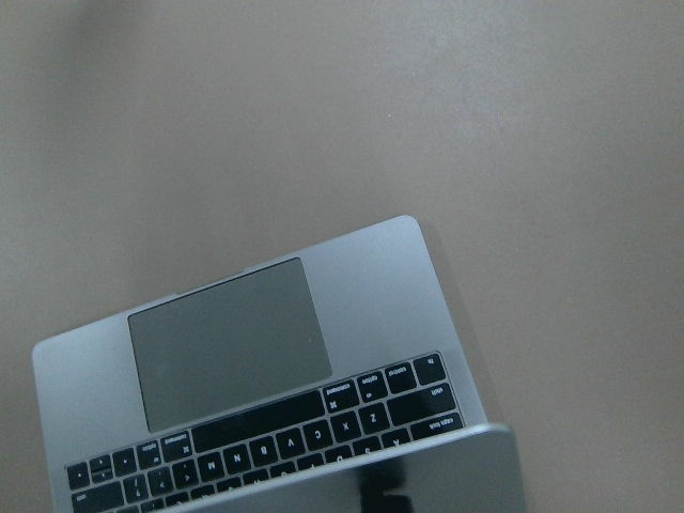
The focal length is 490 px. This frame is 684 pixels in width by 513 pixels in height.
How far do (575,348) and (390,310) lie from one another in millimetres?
116

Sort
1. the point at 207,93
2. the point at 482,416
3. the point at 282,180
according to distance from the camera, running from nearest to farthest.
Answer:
the point at 482,416 < the point at 282,180 < the point at 207,93

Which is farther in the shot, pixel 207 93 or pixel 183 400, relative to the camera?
pixel 207 93

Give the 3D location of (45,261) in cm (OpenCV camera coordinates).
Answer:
(-23.8, 0.5, 39.5)

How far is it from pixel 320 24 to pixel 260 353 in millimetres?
255

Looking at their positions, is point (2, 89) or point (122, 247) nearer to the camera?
point (122, 247)

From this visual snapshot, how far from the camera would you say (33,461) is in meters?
0.364

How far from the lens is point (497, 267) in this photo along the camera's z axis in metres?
0.324

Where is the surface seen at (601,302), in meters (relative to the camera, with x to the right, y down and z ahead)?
(0.161, 0.030, 0.308)

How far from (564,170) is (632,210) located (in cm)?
4.8

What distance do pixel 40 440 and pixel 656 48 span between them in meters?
0.518

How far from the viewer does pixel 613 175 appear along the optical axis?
321 millimetres

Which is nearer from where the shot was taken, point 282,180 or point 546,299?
point 546,299

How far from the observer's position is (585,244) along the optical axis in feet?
1.038

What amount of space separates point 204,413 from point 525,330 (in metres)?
0.219

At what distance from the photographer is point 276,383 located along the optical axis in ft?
1.080

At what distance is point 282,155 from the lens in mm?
371

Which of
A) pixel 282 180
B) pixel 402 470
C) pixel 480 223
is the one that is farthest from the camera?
pixel 282 180

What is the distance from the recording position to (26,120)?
427 millimetres

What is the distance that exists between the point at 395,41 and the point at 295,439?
0.962ft

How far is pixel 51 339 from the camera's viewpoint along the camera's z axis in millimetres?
371

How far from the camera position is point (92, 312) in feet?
1.238

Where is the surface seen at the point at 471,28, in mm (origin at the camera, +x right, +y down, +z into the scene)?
(94, -165, 360)
